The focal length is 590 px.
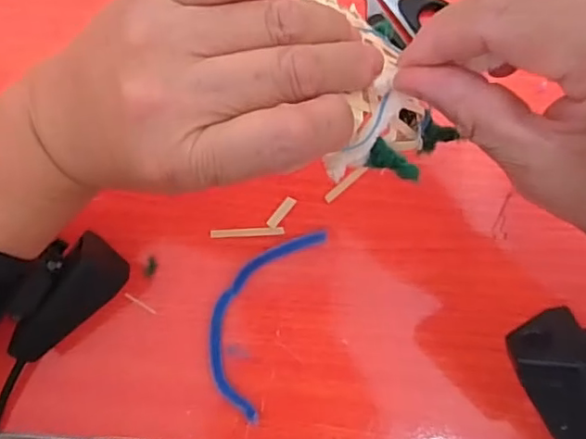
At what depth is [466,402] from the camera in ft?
1.10

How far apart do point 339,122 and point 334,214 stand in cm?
15.5

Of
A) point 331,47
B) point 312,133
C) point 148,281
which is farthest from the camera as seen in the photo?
point 148,281

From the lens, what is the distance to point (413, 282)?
1.119 feet

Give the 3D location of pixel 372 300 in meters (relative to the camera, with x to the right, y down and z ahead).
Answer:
(0.043, 0.045, 0.337)

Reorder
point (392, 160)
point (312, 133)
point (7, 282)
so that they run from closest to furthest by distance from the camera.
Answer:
1. point (312, 133)
2. point (392, 160)
3. point (7, 282)

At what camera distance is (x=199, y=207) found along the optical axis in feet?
1.09

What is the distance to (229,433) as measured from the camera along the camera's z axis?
321 millimetres

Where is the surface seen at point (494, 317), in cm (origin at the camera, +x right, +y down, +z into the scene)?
(10.7, 5.3, 33.4)

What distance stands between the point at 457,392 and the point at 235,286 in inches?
5.21

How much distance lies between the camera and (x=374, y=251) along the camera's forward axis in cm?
34.1

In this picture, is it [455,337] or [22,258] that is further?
[455,337]

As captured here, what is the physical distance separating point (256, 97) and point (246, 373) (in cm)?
18.5

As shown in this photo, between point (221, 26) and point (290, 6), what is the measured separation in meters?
0.02

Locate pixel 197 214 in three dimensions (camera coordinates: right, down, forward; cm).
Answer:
(-5.4, -0.3, 33.4)

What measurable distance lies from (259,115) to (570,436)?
0.674 ft

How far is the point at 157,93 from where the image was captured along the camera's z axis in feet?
0.59

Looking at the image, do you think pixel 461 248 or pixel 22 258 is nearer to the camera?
pixel 22 258

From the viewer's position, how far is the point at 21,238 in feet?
0.79

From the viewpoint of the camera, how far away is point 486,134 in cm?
20.6

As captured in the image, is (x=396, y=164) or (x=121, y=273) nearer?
(x=396, y=164)

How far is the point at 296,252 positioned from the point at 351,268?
0.105 ft

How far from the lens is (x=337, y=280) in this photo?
0.34 metres
